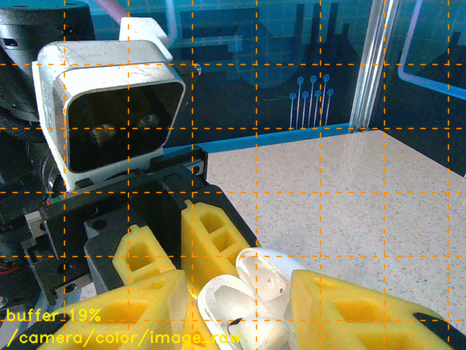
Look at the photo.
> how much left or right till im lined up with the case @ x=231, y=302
0.2 cm to the left, roughly.
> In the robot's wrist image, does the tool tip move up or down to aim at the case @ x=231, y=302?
Down from the camera's view.
